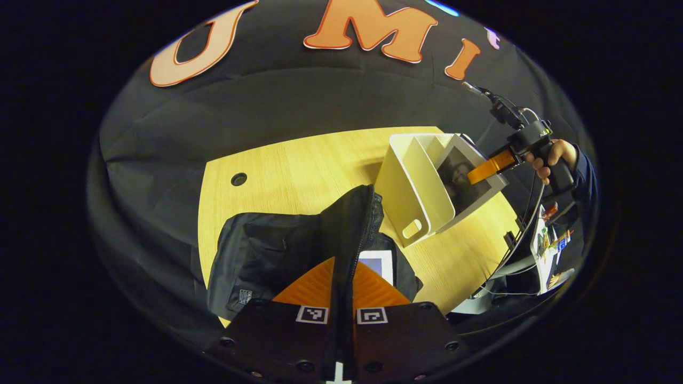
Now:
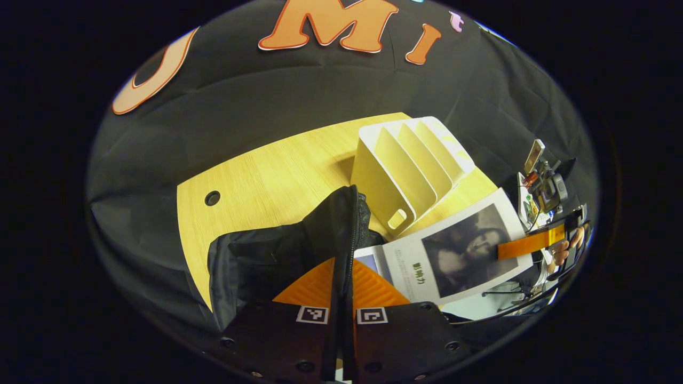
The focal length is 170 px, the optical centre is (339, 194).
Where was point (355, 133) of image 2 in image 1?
[386, 140]
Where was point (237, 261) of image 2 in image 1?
[248, 241]
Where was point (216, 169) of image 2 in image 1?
[248, 153]
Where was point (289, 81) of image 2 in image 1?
[331, 81]
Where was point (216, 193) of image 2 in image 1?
[244, 175]
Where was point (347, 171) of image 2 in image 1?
[373, 176]
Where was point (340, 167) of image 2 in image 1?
[367, 171]
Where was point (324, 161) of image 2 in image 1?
[352, 162]
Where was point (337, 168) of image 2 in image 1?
[364, 171]
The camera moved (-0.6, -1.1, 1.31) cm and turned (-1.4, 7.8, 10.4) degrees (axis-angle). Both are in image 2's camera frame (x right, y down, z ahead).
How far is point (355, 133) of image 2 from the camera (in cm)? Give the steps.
Same point in image 1: (386, 140)
Lens distortion: too large to triangulate
Depth by eye ≈ 65.1 cm
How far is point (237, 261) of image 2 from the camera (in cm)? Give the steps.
Same point in image 1: (248, 241)
Lens distortion: too large to triangulate
Depth by eye ≈ 27.5 cm
